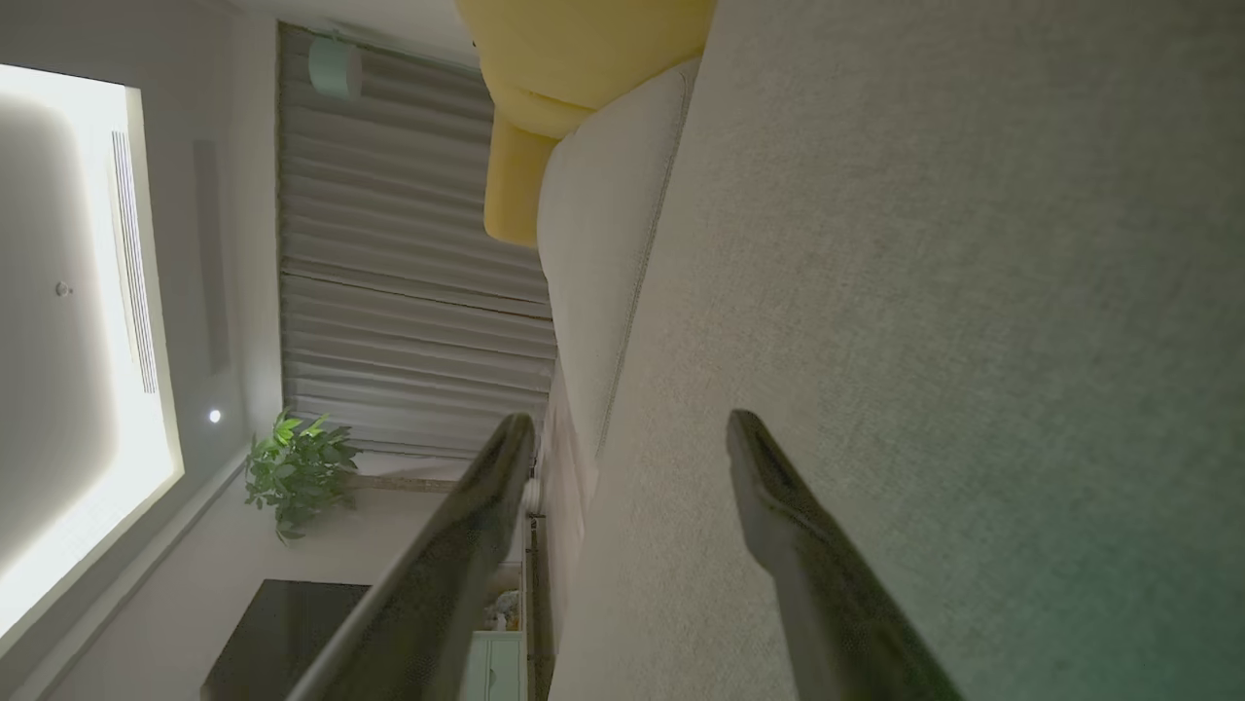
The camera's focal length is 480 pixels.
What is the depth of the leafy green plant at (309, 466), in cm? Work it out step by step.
Physical size: about 68.9 cm
Opposite edges: (268, 504), (348, 431)
Size in pixels = sqrt((348 - 268)^2 + (504 - 431)^2) = 108 px
Distance = focal length * physical size / size in pixels = 480 * 68.9 / 108 = 306.2 cm
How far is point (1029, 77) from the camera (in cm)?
11.0
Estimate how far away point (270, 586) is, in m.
2.589
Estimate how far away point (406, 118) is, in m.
3.119
